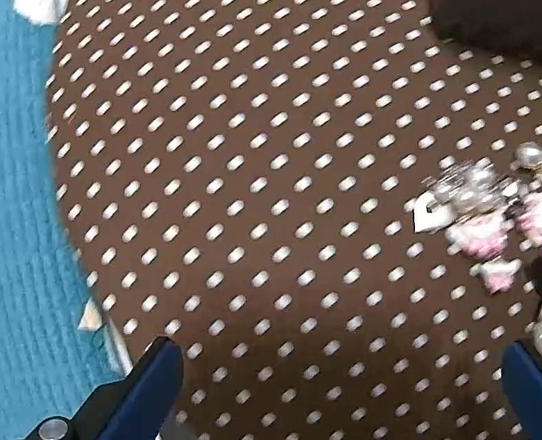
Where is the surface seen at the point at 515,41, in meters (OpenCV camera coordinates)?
(0.109, -0.084, 0.160)

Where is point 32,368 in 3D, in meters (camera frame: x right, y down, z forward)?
(-0.284, 0.167, 0.420)

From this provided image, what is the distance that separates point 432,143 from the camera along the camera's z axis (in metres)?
0.158

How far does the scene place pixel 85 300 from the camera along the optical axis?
0.436 metres

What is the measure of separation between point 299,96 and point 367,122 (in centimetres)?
2.9

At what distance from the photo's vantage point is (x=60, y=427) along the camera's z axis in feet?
0.242

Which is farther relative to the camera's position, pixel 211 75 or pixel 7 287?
pixel 7 287

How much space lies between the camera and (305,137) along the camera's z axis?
161 mm

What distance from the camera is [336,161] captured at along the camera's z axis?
0.157 metres

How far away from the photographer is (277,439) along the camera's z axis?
0.140 meters

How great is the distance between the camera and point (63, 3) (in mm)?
510

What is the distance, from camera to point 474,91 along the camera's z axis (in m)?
0.162

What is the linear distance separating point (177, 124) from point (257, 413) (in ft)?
0.368

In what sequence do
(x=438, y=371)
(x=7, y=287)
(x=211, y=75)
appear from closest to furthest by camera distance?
(x=438, y=371)
(x=211, y=75)
(x=7, y=287)

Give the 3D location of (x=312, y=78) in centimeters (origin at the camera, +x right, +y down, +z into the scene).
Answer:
(1.5, -5.7, 16.4)

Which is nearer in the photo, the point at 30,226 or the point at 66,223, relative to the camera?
the point at 66,223

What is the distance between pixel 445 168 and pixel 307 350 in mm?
87

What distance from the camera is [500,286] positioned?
0.477ft

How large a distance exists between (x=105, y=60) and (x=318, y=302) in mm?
136

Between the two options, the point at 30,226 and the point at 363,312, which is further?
the point at 30,226

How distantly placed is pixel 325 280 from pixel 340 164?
0.044 meters

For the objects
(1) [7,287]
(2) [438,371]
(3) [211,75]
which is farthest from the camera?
(1) [7,287]

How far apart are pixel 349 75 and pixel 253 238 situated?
76 mm
